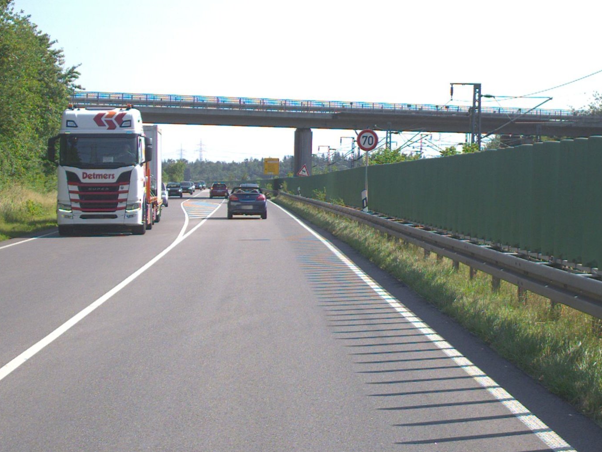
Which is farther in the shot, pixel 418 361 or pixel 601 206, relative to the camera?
pixel 601 206

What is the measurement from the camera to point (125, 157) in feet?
145

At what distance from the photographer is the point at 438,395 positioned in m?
10.9

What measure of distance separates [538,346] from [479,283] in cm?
750

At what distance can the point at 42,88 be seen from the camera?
239 feet

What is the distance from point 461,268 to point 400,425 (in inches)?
531

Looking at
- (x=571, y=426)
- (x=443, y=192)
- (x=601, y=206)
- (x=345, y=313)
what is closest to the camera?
(x=571, y=426)

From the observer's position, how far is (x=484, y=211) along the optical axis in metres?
21.5

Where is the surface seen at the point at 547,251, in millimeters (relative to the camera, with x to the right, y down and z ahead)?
(2682, 276, 16550)

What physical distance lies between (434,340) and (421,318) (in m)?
2.25

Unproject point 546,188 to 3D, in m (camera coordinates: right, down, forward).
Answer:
(2.69, -0.41, 16.59)

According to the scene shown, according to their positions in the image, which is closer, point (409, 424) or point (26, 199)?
point (409, 424)

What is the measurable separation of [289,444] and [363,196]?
40.1 m

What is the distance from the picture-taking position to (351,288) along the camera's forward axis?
21626 mm

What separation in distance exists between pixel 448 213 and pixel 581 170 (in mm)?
10665

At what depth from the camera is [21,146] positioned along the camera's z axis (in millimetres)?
68115

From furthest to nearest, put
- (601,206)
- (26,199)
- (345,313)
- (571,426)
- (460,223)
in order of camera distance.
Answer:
(26,199) > (460,223) > (345,313) > (601,206) > (571,426)

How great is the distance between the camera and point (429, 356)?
524 inches

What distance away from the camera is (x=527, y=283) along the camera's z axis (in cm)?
1597

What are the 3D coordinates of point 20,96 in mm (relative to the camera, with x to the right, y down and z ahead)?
(-12587, -5739, 67860)

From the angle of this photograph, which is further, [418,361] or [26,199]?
[26,199]

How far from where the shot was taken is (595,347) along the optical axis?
12499 millimetres

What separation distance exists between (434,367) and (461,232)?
1179 centimetres
